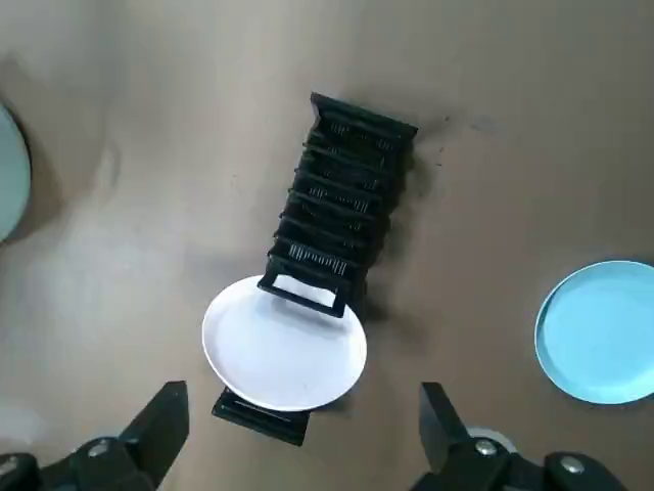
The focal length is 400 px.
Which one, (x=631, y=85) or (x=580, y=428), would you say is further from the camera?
(x=580, y=428)

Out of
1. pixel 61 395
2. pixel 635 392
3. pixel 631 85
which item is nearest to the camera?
pixel 631 85

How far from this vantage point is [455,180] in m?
0.489

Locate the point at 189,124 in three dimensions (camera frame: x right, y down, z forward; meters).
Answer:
(-0.179, -0.158, 0.508)

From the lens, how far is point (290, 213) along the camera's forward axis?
46.3 cm

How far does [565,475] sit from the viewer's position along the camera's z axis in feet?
0.283

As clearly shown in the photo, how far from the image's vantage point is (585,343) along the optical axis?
1.646ft

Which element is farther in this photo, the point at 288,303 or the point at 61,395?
the point at 61,395

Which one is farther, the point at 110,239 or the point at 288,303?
the point at 110,239

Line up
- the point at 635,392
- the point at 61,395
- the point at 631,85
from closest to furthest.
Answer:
the point at 631,85
the point at 635,392
the point at 61,395

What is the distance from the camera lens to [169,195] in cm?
52.5

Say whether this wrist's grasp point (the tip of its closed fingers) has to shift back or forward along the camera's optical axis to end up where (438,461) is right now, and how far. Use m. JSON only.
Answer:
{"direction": "back", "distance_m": 0.044}

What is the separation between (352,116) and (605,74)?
0.301 meters

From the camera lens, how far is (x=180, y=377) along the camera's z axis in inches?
22.26

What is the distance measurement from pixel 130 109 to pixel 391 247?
1.258 feet

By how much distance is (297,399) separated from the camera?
392mm

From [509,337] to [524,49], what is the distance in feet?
1.155

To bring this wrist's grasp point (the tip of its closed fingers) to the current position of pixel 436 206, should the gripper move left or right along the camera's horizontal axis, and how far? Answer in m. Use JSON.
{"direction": "right", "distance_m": 0.144}

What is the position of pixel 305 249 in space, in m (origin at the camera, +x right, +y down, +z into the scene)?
(-0.027, 0.002, 0.464)

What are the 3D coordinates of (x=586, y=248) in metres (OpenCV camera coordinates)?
(0.319, 0.001, 0.486)

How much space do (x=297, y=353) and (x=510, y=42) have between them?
0.437 m

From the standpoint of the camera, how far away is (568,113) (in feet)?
1.523

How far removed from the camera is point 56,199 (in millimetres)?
540

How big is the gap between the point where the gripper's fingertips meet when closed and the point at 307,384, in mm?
271

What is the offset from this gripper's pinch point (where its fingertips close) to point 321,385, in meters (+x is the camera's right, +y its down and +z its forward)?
(0.001, 0.089, 0.257)

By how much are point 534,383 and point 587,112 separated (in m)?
0.345

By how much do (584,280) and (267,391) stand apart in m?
0.405
